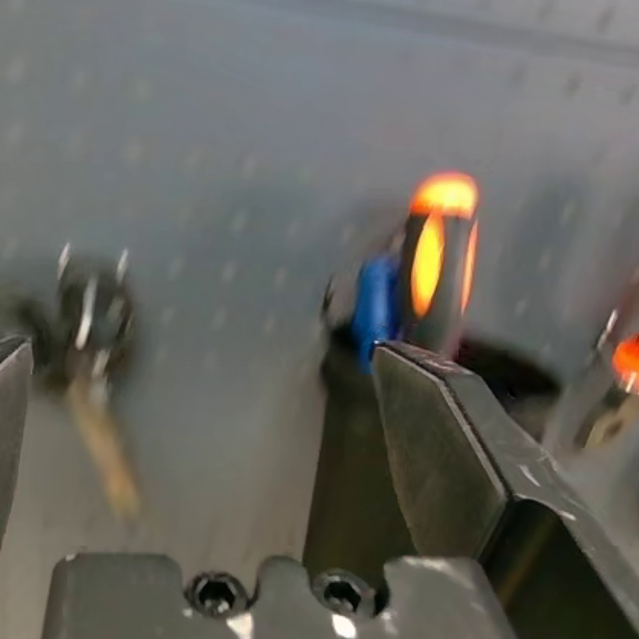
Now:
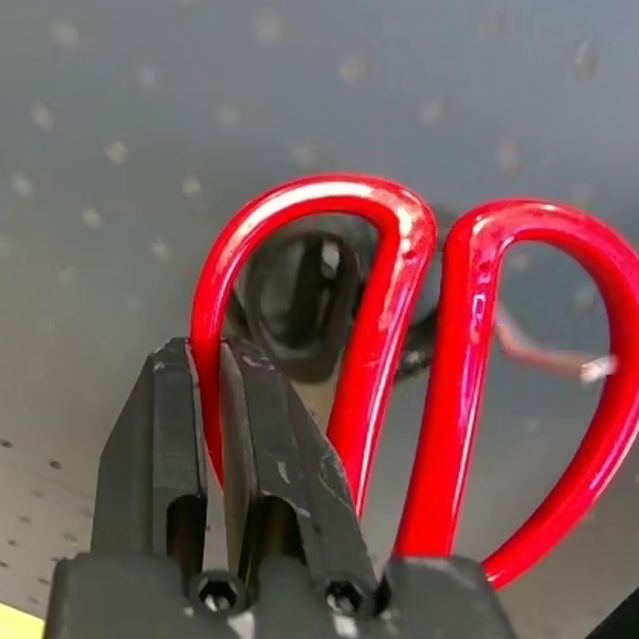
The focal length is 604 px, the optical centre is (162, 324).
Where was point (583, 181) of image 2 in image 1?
[179, 209]
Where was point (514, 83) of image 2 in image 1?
[103, 170]
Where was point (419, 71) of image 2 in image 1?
[46, 181]
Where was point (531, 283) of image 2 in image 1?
[191, 278]
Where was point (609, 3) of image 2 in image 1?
[125, 116]
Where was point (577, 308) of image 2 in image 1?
[229, 283]
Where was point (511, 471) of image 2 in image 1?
[267, 405]
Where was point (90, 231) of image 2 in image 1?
out of view
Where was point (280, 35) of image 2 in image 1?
out of view
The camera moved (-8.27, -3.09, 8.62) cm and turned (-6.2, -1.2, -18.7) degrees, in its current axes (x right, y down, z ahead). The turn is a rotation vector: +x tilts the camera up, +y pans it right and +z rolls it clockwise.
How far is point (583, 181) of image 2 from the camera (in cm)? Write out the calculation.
Match in image 1: (179, 209)
Lens distortion: small
With the camera's turn undone = (179, 209) rotated by (6.2, 1.2, 18.7) degrees = (240, 155)
Parallax in x = 240 - 583 = -343 px
Pixels from centre = 240 - 162 = 78 px
Depth = (focal length * move right - pixels from centre * move ahead) / parallax = (604 * (-8.27) - 78 * 8.62) / (-343) = (-4995.08 - 672.36) / (-343) = -5667.44 / (-343) = 16.5 cm
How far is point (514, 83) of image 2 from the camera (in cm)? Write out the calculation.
Match in image 1: (103, 170)
Lens distortion: small
With the camera's turn undone = (103, 170) rotated by (6.2, 1.2, 18.7) degrees = (179, 90)
Parallax in x = 179 - 514 = -335 px
Pixels from centre = 179 - 162 = 17 px
Depth = (focal length * move right - pixels from centre * move ahead) / parallax = (604 * (-8.27) - 17 * 8.62) / (-335) = (-4995.08 - 146.54) / (-335) = -5141.62 / (-335) = 15.3 cm
